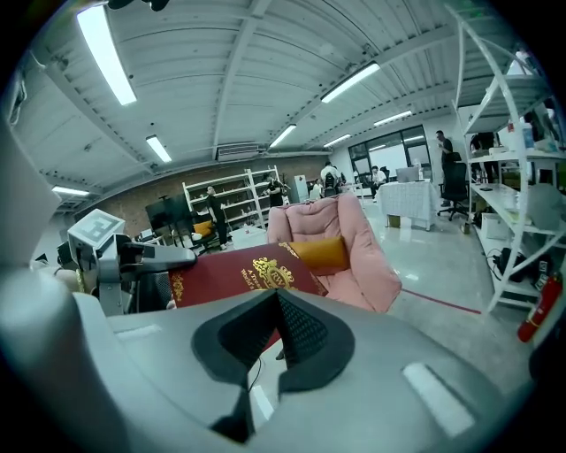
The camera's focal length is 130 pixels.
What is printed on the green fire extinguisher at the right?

The fire extinguisher at the right is red, not green, and any print on it isn't readable.

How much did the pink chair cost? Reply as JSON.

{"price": null, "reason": "The price can't be told from the photo."}

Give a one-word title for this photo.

Workshop

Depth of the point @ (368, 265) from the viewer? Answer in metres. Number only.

0.52

